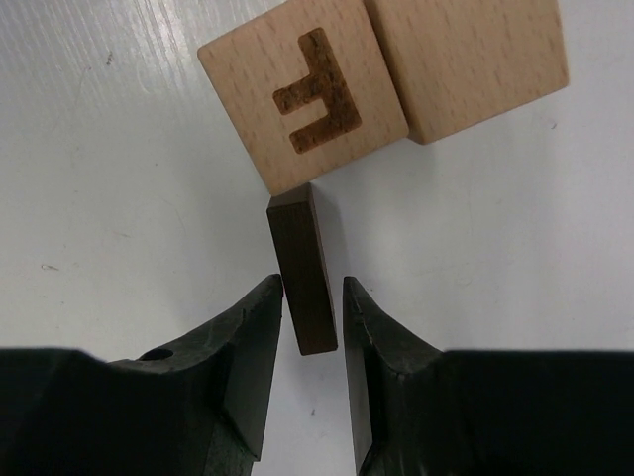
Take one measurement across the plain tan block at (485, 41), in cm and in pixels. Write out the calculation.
Real size ~ 3.1 cm
Edge pixels: (390, 74), (560, 16)
Size in pixels = sqrt((560 - 390)**2 + (74 - 16)**2) = 180 px
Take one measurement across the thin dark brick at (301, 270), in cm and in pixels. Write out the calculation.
Real size ~ 1.5 cm
Edge pixels: (282, 274), (325, 266)
Size in pixels = sqrt((325 - 282)**2 + (274 - 266)**2) = 44 px
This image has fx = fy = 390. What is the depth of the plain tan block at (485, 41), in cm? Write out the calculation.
Depth = focal length * real size / size in pixels = 390 * 3.1 / 180 = 6.7 cm
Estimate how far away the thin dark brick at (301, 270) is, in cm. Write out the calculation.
Depth = focal length * real size / size in pixels = 390 * 1.5 / 44 = 13.3 cm
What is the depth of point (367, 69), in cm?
6.9
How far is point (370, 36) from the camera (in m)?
0.067
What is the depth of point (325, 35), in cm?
6.7
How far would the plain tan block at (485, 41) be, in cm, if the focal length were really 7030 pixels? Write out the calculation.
Depth = focal length * real size / size in pixels = 7030 * 3.1 / 180 = 121.1 cm
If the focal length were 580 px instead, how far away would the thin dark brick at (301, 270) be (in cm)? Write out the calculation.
Depth = focal length * real size / size in pixels = 580 * 1.5 / 44 = 19.8 cm
